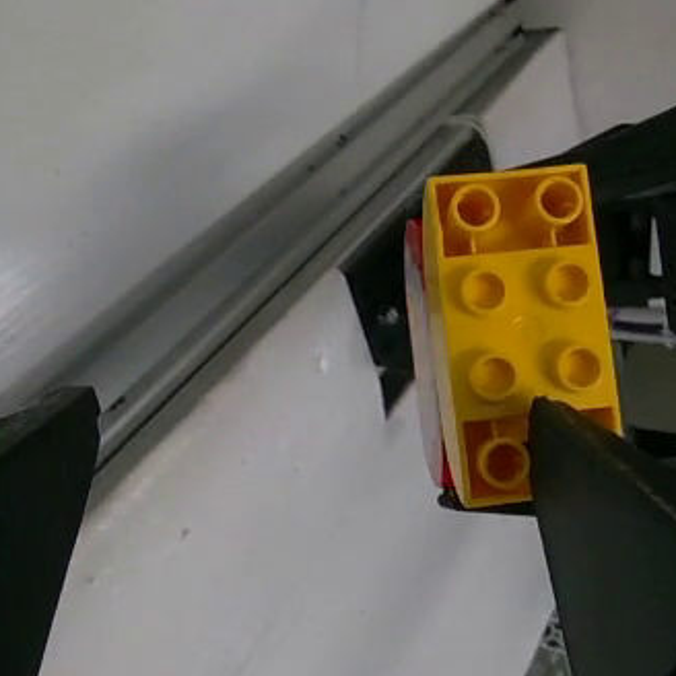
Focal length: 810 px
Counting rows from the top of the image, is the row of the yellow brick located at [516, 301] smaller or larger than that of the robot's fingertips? smaller
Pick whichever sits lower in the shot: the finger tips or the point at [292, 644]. the point at [292, 644]
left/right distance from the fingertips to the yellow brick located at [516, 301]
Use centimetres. 4 cm right
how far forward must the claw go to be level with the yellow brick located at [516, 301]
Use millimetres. 20 mm
